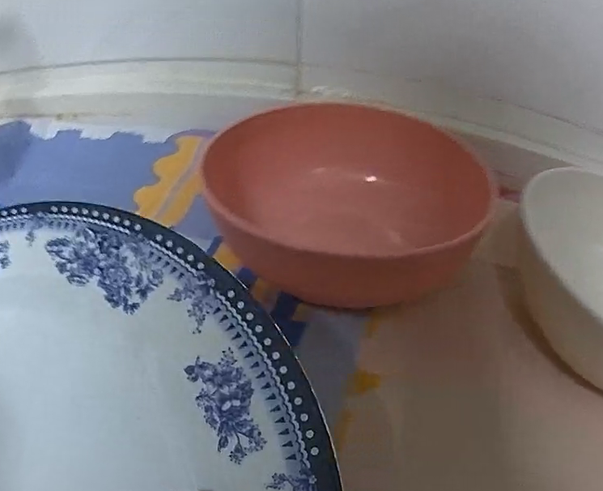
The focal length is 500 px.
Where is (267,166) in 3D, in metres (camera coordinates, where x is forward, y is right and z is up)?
(0.255, -0.017, 0.041)

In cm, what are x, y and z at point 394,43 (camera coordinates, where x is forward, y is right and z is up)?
(27.6, 5.5, 12.2)

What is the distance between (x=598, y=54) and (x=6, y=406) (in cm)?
32.7

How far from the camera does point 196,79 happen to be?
1.052 feet

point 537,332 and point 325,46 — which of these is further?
point 325,46

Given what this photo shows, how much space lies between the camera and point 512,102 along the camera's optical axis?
27.5 cm

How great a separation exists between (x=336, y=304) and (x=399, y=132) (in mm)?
109

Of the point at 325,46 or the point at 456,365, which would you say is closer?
the point at 456,365

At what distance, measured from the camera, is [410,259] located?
17.3 cm

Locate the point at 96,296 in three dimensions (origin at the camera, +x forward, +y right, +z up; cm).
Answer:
(14.1, -6.1, -1.3)

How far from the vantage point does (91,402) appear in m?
0.129

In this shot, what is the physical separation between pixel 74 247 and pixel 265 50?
0.204 meters

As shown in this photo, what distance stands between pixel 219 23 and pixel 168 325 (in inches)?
9.18

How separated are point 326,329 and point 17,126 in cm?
28.5

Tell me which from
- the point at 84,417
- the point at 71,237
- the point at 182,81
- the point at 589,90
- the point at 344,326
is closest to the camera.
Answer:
the point at 84,417

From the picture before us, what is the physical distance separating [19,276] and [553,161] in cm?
28.1

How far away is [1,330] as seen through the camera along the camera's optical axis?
0.465 ft

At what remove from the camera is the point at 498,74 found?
0.879 ft

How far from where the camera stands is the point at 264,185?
25.3cm

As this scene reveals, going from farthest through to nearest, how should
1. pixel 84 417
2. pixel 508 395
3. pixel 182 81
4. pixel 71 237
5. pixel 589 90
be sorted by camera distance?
1. pixel 182 81
2. pixel 589 90
3. pixel 508 395
4. pixel 71 237
5. pixel 84 417

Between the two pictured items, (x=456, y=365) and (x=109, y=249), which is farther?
(x=456, y=365)

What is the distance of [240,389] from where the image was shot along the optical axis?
0.121 meters

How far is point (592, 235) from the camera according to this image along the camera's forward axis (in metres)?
0.235
